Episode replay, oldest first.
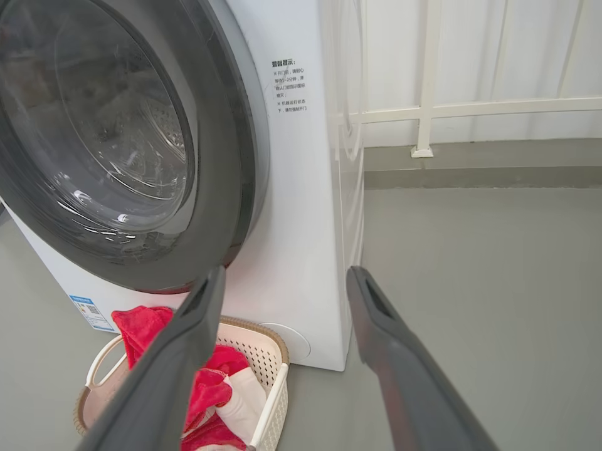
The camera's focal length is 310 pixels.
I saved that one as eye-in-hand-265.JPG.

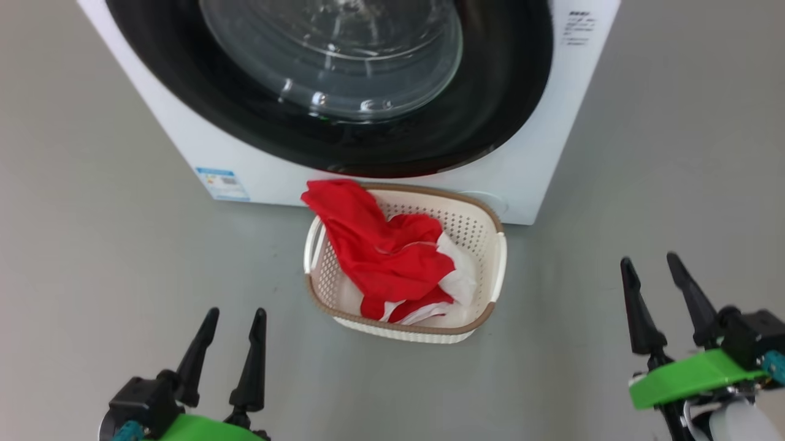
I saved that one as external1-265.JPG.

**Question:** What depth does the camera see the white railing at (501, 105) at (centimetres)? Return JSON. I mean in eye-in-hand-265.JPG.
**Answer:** {"value_cm": 95.4}

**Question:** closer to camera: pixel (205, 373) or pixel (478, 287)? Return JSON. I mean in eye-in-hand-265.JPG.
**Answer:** {"value": "pixel (205, 373)"}

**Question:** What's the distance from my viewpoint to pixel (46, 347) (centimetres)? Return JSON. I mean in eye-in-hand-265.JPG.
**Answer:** {"value_cm": 64.4}

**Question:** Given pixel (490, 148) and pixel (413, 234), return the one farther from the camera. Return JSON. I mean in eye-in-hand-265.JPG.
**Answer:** {"value": "pixel (490, 148)"}

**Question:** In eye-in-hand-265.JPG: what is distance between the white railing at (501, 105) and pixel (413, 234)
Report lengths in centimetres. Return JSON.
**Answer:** {"value_cm": 50.4}

